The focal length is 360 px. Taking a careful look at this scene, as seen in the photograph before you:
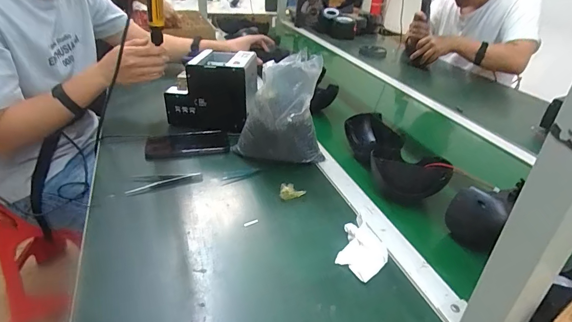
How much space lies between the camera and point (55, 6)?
0.892m

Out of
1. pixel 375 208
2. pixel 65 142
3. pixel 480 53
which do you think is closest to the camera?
pixel 375 208

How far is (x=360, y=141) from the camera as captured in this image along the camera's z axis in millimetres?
711

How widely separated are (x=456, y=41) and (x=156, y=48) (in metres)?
1.044

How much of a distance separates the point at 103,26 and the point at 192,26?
428mm

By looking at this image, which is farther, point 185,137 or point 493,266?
point 185,137

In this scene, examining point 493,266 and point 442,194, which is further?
point 442,194

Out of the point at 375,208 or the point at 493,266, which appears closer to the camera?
the point at 493,266

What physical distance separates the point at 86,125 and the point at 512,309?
1038 millimetres

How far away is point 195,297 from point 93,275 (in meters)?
0.133

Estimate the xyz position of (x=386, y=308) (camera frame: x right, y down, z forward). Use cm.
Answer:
(12.0, 17.5, 43.3)

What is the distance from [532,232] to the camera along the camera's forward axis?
0.311 metres

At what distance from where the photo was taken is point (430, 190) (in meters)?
0.594

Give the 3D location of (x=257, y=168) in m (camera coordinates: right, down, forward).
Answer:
(-0.052, 0.013, 0.673)

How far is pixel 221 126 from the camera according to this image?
0.792m

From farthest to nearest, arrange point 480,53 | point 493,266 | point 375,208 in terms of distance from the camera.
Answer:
1. point 480,53
2. point 375,208
3. point 493,266

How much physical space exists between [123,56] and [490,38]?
49.13 inches

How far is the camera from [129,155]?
27.47 inches

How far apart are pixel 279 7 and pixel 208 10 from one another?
0.397 m

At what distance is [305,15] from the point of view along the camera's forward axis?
1862 mm

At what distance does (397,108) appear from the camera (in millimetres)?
1522

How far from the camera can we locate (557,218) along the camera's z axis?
29.2 cm

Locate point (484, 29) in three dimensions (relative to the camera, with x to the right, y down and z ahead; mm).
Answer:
(728, -482, 1334)
